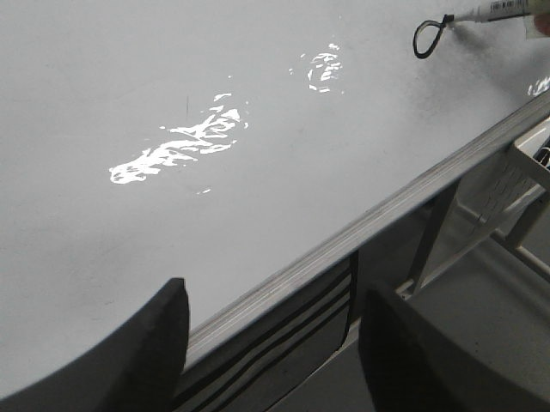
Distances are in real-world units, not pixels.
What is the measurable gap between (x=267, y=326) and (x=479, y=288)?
954 mm

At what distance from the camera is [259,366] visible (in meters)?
0.459

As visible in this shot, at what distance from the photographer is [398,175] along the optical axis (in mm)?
331

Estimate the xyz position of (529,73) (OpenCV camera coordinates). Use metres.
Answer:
(0.226, -0.103, 0.381)

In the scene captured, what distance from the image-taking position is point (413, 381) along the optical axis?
7.8 cm

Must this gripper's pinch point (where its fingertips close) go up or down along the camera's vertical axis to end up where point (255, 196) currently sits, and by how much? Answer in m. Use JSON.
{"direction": "up", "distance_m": 0.028}

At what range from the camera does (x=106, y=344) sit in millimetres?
79

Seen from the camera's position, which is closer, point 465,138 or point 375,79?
point 375,79

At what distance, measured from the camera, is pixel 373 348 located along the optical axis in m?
0.101

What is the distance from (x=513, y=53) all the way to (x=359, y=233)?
214 mm

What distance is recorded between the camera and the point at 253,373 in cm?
46.1

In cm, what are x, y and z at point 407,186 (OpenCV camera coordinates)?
(10.4, -0.2, 33.5)

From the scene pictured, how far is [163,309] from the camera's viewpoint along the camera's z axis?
0.091 metres

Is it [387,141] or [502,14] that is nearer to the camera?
[387,141]

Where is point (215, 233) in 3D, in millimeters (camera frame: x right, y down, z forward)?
(-39, 28, 272)

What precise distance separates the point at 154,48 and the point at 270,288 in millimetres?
170

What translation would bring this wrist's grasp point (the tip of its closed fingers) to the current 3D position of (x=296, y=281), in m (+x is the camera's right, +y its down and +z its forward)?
(0.015, 0.032, 0.182)

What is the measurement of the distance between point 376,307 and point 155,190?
18.4 centimetres

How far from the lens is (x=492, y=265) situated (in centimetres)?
120.6

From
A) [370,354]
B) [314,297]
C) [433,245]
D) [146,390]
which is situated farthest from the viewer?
[433,245]

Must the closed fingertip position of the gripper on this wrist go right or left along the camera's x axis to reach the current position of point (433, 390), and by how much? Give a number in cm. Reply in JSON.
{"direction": "right", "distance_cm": 2.6}

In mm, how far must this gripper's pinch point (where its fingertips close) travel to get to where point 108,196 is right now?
161

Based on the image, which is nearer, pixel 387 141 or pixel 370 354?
pixel 370 354

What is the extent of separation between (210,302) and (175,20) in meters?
0.175

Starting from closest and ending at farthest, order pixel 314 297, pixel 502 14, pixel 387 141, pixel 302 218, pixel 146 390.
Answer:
pixel 146 390 < pixel 302 218 < pixel 387 141 < pixel 502 14 < pixel 314 297

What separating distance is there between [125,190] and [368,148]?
0.174 m

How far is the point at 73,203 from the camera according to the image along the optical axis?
235 mm
